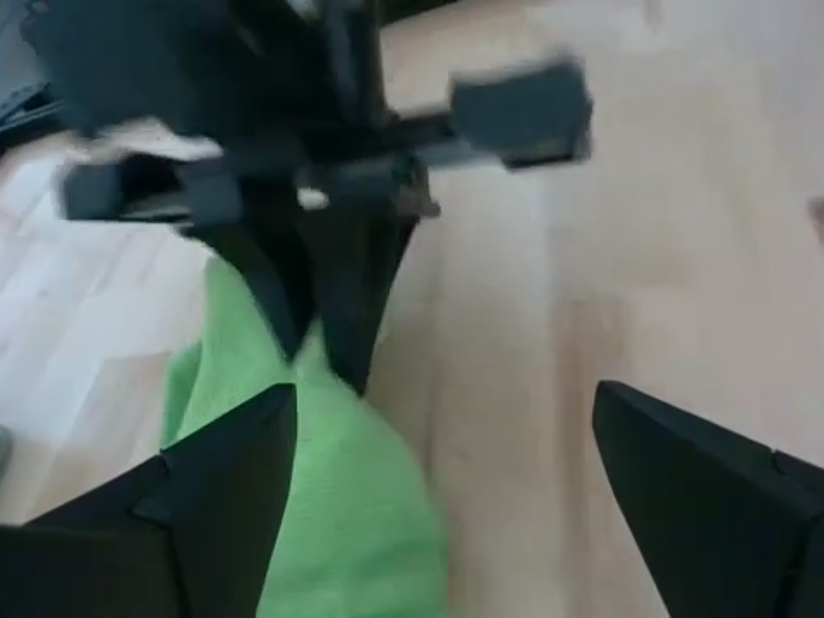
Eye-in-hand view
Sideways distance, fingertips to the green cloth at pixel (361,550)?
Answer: Left by 2.1 centimetres
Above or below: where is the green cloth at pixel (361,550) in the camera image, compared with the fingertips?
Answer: Below
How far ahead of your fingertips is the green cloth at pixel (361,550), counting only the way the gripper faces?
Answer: 3.2 centimetres
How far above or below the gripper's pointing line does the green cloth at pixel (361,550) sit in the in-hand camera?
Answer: Down by 6.4 centimetres
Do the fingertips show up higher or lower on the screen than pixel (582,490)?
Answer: Higher
